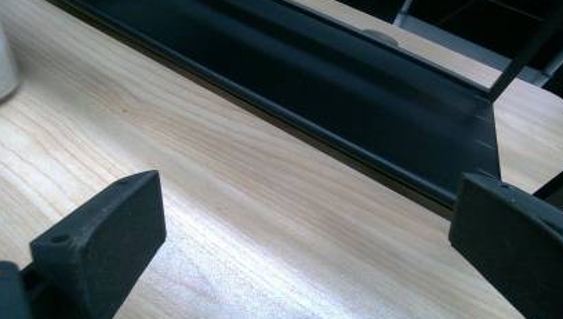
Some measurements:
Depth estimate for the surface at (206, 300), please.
15.6 centimeters

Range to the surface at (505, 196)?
7.5 centimeters

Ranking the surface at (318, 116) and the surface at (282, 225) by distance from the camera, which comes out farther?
the surface at (318, 116)

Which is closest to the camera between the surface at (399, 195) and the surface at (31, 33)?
the surface at (399, 195)

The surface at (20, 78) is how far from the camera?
23.8 centimeters

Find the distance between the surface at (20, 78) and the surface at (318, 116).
24.6 centimeters

